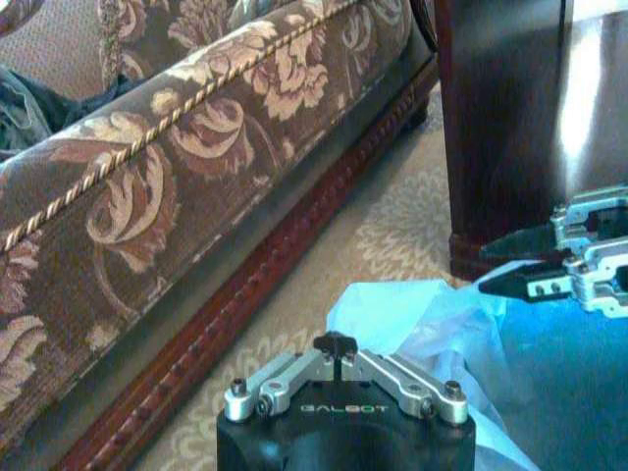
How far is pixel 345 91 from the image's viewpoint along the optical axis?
29.70 inches

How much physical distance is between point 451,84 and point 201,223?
46.5 centimetres

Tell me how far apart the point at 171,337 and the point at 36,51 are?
0.979m

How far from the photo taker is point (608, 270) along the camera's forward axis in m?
0.218

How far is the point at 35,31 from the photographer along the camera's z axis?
41.44 inches

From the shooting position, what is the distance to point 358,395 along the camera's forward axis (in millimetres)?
134

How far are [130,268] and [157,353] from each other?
0.179m

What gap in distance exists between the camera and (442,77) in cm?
55.9

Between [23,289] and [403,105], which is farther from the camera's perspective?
[403,105]

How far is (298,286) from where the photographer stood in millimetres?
863

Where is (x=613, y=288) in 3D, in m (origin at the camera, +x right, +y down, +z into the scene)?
(0.203, 0.026, 0.219)

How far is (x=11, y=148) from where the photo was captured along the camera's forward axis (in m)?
0.731

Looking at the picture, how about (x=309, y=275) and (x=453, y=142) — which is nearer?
(x=453, y=142)

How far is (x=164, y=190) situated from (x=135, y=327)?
0.193m

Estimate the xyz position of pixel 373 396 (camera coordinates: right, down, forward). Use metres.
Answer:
(0.023, 0.049, 0.134)

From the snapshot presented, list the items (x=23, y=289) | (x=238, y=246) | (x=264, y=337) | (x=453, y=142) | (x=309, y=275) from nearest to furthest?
(x=23, y=289) → (x=453, y=142) → (x=238, y=246) → (x=264, y=337) → (x=309, y=275)

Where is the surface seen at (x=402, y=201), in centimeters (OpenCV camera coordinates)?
(25.4, -8.6, 96.9)

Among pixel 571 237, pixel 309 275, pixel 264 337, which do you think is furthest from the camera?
pixel 309 275

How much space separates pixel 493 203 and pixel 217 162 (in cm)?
52.0

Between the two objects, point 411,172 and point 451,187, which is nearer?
point 451,187

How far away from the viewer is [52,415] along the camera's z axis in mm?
473

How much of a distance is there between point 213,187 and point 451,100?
0.434 m

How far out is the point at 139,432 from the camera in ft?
1.876
